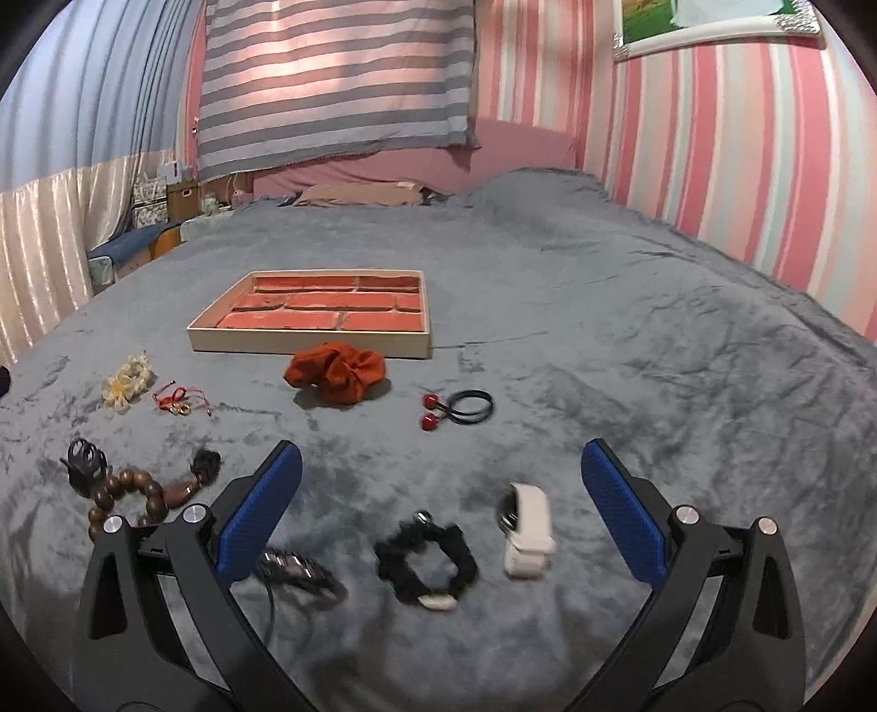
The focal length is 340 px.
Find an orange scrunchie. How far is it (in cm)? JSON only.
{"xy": [342, 372], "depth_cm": 30.6}
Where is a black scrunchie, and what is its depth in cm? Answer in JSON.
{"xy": [412, 537], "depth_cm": 20.3}
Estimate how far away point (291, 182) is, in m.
1.72
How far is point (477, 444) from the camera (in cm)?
29.8
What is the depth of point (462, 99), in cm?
148.7
